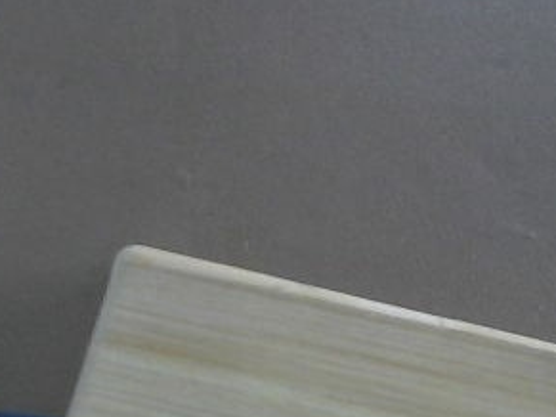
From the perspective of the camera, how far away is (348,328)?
0.547ft

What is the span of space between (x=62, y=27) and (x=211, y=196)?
0.170 feet

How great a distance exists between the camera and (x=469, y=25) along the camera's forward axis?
0.198 m

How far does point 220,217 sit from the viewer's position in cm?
19.2

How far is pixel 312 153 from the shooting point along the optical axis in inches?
7.63

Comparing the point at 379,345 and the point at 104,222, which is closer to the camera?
the point at 379,345

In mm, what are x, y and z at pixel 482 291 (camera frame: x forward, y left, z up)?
(185, -43, -18)

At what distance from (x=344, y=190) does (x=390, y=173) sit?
0.011 meters

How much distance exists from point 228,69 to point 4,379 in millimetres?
81

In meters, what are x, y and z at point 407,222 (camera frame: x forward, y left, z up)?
(0.189, -0.028, -0.003)

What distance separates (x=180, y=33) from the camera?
0.201 m

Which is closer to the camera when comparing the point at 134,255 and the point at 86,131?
the point at 134,255

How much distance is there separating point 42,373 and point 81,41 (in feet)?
0.241

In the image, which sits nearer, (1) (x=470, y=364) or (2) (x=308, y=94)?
(1) (x=470, y=364)

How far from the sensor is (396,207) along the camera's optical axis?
190mm

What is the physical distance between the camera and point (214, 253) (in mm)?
190

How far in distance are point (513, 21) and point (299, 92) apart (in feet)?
0.169

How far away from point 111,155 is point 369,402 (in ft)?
0.257

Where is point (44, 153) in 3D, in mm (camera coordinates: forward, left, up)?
(197, 51, 12)

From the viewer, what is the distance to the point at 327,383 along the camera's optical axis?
0.539ft

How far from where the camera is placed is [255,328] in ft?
0.549
